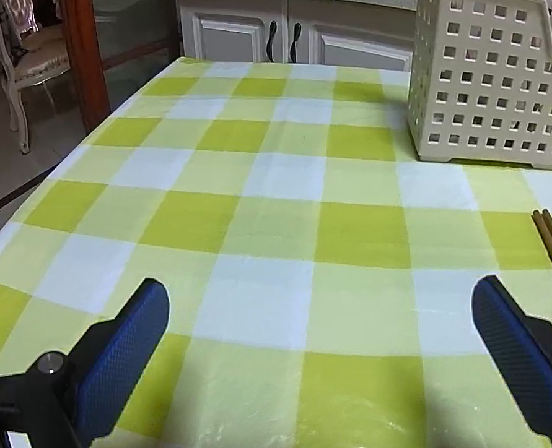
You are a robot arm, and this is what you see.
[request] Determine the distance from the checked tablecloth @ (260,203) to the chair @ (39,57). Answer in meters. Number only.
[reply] 2.077
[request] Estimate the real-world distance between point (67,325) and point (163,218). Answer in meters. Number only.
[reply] 0.100
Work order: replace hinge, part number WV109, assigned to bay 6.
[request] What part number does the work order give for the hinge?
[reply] The part number given for the hinge is WV109.
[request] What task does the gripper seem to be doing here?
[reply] The gripper is open and empty over a table, perhaps about to reach for something, but the exact task isn't clear.
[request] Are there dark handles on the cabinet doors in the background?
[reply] Yes, the pale cabinet doors have dark handles.
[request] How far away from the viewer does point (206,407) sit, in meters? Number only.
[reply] 0.157
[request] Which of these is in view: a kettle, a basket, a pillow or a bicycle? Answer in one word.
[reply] Basket
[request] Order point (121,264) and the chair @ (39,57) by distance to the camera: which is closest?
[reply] point (121,264)
